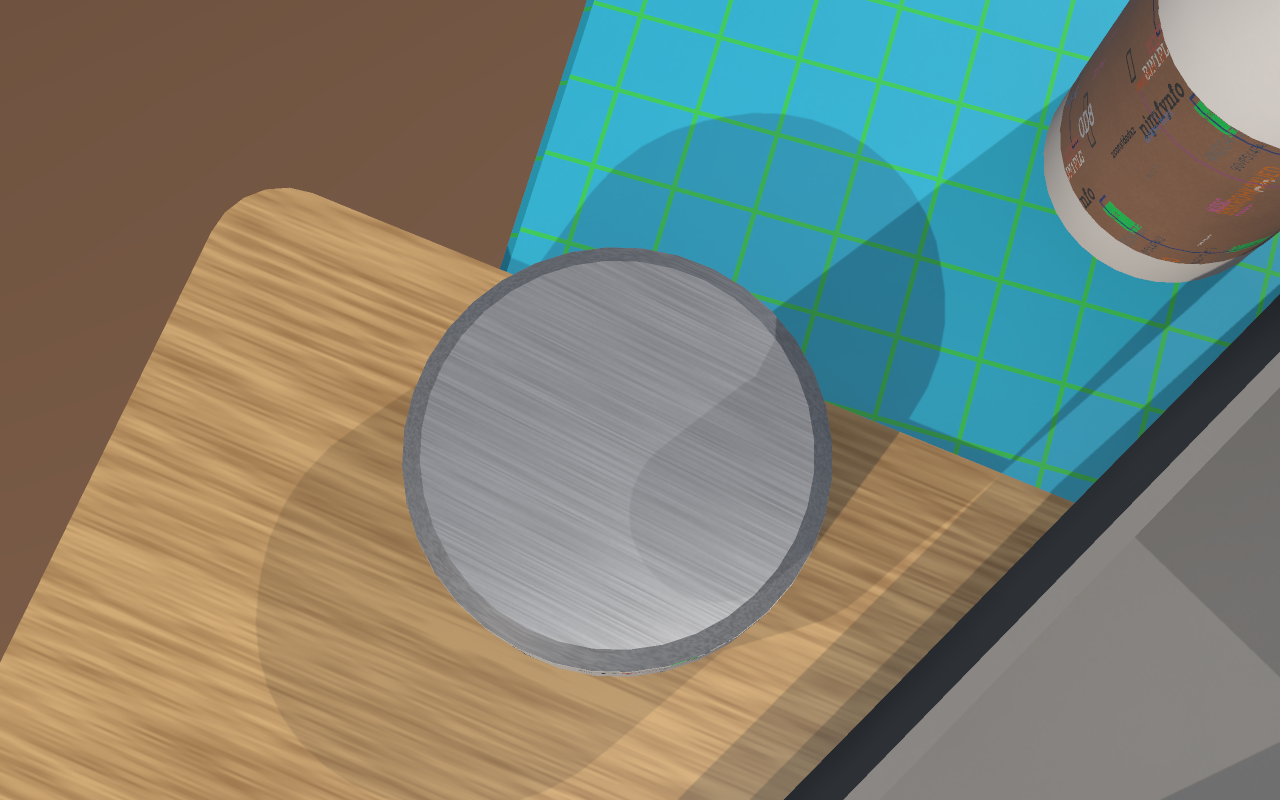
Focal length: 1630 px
Which one's nearer, point [296, 158] or point [591, 579]? -> Closer: point [591, 579]
What depth does the camera see the can at [617, 461] at? -> Roughly 31.8 centimetres from the viewpoint.
Which is further into the scene, point [1177, 114] or point [194, 526]? -> My answer is point [194, 526].
Quick one: depth of point [923, 777]? -> The camera is 33.7 centimetres from point [923, 777].
Report the depth value at point [1196, 142]. -> Maybe 29.7 centimetres.
Estimate the camera's range to point [591, 467]. -> Point [591, 467] sits about 31.7 centimetres away.
Straight-line distance, point [194, 526] to the can at [617, 461]? -> approx 9.8 centimetres
